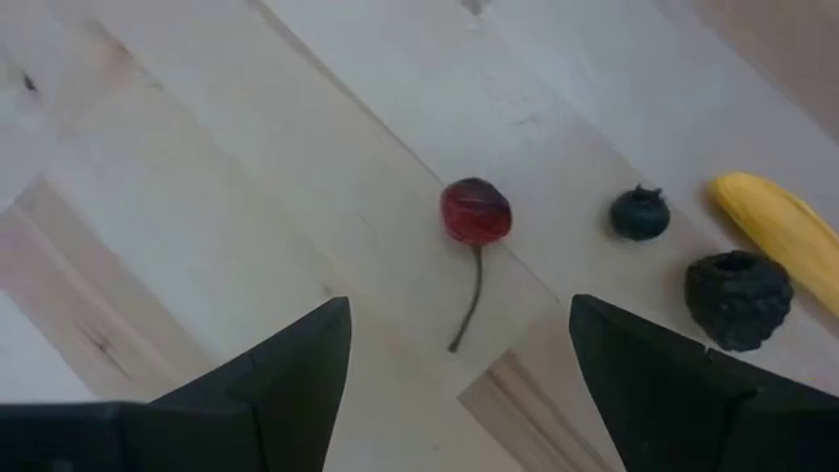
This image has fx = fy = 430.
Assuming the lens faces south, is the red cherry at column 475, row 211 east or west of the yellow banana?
east
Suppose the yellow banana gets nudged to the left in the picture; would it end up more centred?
yes
